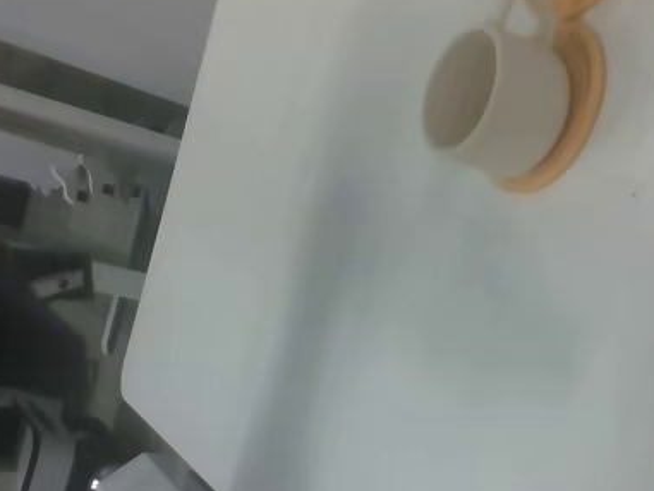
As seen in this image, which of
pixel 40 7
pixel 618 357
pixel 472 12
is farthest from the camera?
pixel 40 7

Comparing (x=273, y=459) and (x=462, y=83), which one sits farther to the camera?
(x=273, y=459)

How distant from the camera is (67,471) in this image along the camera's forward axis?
9.434 feet

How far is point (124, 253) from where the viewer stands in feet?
11.248

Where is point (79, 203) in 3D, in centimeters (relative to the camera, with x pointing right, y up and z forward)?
(-78.3, 13.2, 335.9)

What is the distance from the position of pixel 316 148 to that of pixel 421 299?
0.159 metres

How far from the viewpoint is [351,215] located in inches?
21.12

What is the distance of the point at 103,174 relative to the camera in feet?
10.997

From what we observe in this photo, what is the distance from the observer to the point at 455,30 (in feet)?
1.636

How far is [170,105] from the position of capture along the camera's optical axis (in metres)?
2.671

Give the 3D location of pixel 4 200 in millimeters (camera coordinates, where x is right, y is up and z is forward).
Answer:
(-1004, 139, 3315)

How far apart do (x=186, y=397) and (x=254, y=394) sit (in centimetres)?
9.2

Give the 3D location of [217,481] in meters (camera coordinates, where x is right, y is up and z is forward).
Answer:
(-0.062, -0.133, 0.586)

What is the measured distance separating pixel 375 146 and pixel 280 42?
168 millimetres

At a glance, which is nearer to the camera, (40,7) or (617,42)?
(617,42)

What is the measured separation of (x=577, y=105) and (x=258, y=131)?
31.5cm

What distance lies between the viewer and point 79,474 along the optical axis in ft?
9.474

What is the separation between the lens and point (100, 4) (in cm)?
227.6

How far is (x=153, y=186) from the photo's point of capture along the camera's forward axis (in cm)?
314.4

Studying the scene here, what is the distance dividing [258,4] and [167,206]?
0.160m

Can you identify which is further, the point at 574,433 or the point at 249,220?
the point at 249,220

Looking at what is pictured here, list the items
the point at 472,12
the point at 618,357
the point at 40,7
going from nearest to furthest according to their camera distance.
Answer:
the point at 618,357
the point at 472,12
the point at 40,7

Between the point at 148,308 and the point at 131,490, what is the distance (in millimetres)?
847
